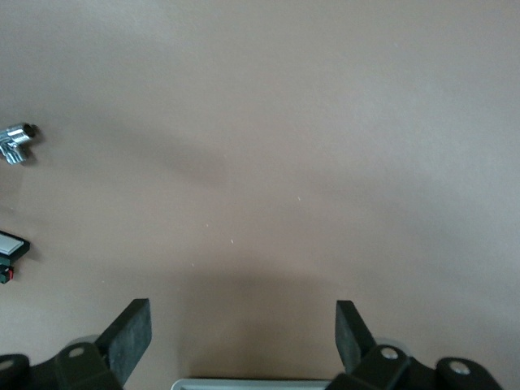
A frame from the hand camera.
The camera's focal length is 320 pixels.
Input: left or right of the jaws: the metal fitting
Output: left
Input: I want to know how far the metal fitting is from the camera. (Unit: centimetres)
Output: 32.6
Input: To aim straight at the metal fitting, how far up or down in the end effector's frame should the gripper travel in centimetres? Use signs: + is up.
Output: +11.4
